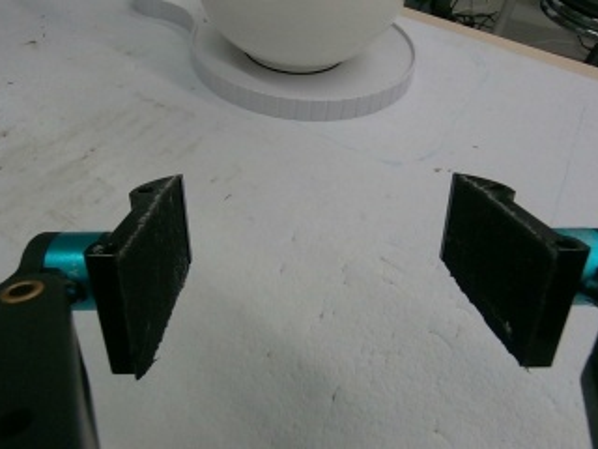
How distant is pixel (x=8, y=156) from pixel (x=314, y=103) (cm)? 17.8 cm
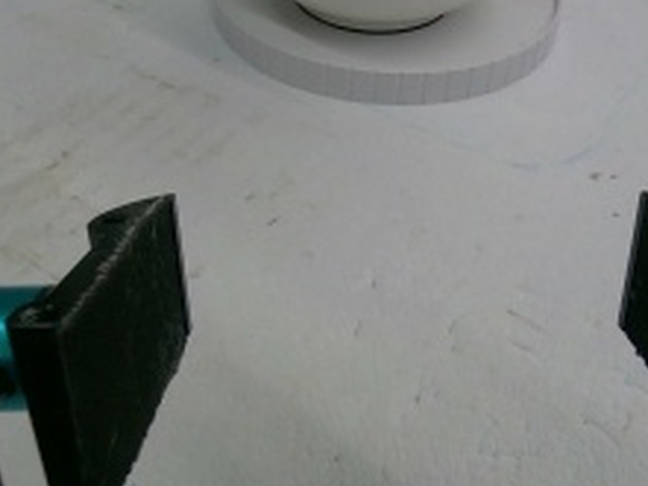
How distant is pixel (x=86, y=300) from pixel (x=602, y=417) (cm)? 14.3 cm
